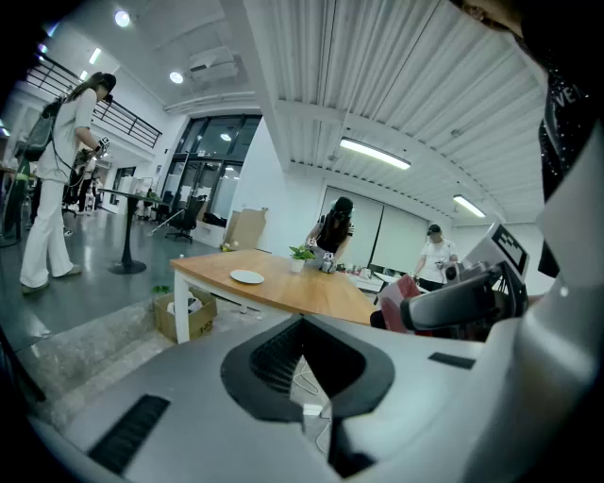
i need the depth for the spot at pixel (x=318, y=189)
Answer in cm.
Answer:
360.0cm.
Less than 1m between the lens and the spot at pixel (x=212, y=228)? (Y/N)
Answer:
N.
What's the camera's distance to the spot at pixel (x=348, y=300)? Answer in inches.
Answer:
27.1in.
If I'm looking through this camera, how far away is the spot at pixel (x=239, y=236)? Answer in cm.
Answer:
353.3cm.
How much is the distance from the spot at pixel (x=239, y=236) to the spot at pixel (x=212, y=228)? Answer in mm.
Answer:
757mm.
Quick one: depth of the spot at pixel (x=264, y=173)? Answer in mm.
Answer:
3621mm.
